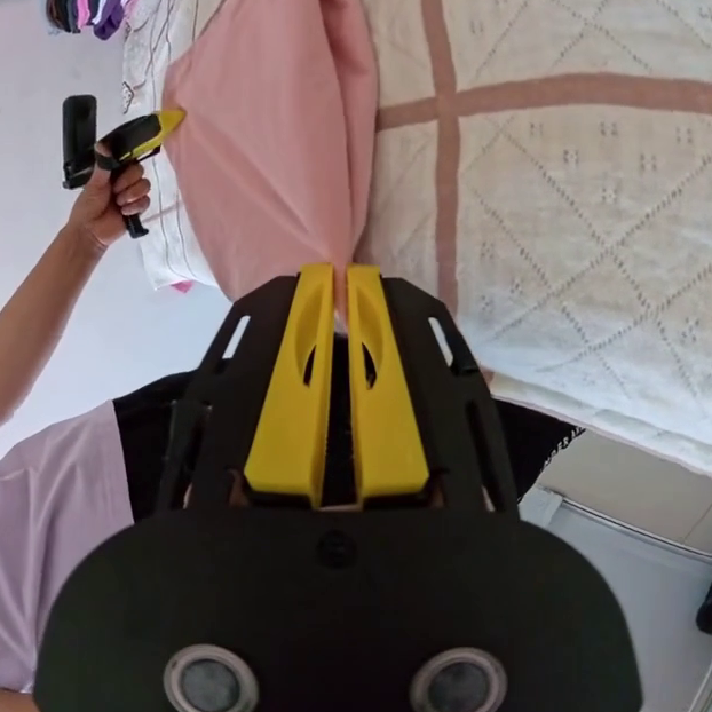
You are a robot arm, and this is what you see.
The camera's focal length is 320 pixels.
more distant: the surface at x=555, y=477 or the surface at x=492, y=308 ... the surface at x=555, y=477
